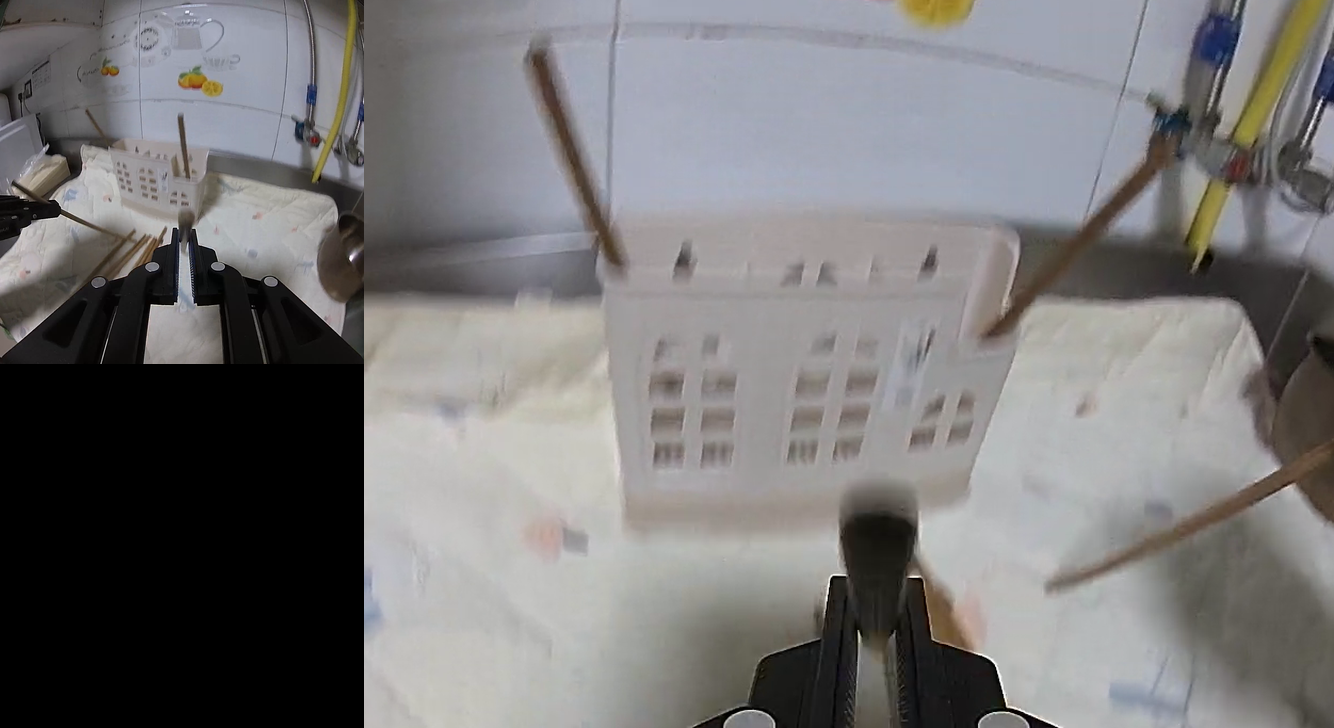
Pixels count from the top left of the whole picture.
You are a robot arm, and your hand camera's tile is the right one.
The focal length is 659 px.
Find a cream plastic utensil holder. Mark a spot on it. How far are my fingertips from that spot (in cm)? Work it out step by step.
Where the fingertips would meet: pixel (876, 603), depth: about 13.1 cm
Cream plastic utensil holder: pixel (803, 394), depth: about 28.0 cm
Forward = object depth - fingertip depth = 28.0 - 13.1 = 14.9 cm
Right of the fingertips: about -3.2 cm
Down from the fingertips: about -5.1 cm
Straight-line distance = sqrt(forward^2 + right^2 + down^2) = sqrt(14.9^2 + (-3.2)^2 + (-5.1)^2) = 16.1 cm
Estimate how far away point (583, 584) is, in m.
0.282
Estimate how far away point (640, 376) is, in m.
0.255
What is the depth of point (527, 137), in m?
0.287
